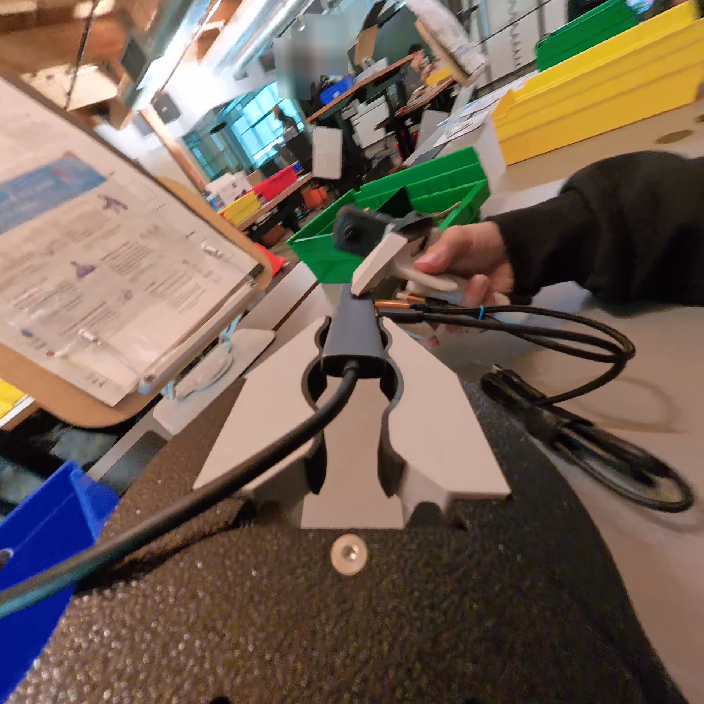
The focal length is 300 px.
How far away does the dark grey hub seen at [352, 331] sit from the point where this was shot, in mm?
Approximately 114 mm.
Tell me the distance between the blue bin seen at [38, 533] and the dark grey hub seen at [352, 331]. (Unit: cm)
It comes to 37.5 cm.
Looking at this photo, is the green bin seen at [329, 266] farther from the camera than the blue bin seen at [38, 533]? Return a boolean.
true
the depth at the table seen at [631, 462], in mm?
The table seen at [631, 462] sits about 164 mm away.
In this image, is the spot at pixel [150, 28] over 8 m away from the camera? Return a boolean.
false
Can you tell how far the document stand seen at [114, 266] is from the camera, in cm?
Looks like 38.0 cm.
